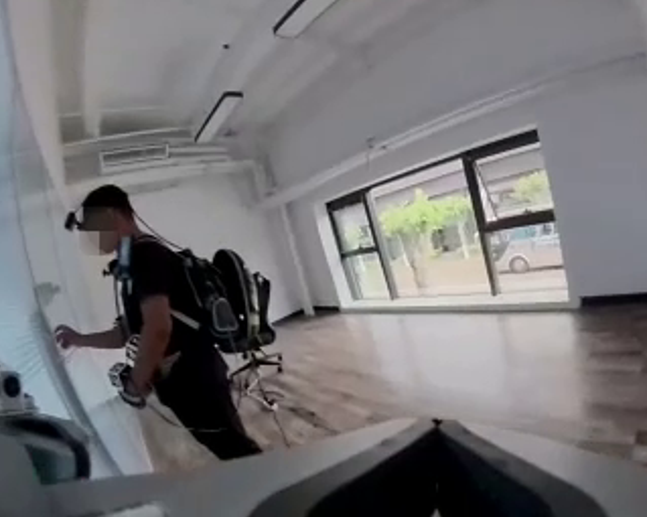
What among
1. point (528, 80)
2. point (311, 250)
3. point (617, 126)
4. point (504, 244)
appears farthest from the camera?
point (311, 250)

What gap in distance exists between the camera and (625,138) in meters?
1.530

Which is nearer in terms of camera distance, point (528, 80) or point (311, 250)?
point (528, 80)

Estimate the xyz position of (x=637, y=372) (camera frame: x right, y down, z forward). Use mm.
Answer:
(1799, 702, 1089)

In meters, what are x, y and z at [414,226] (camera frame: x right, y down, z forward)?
(1.220, -0.456, 4.047)

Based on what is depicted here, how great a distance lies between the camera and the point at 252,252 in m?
5.561

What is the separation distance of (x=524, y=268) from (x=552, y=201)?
0.944 metres

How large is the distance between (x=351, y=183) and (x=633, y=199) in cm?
355.6

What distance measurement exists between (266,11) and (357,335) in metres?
3.674

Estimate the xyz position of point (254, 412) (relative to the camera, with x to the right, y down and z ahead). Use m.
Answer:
(-0.690, 1.370, 2.727)

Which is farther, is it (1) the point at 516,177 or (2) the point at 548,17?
(1) the point at 516,177

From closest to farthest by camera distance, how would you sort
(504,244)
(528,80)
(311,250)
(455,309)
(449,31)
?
(528,80), (449,31), (504,244), (455,309), (311,250)

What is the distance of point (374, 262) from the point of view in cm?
488.9

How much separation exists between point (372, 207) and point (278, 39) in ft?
8.307

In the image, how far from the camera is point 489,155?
282.5cm

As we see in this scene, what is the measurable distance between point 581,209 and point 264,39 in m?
3.404

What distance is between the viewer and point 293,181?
5.079 meters

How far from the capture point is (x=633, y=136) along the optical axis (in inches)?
57.87

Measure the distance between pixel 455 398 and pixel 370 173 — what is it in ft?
10.378

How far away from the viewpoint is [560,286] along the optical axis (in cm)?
255.9

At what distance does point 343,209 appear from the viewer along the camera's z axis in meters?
5.127

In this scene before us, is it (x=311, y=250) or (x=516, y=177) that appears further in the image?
(x=311, y=250)

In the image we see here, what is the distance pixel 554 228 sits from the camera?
97.72 inches
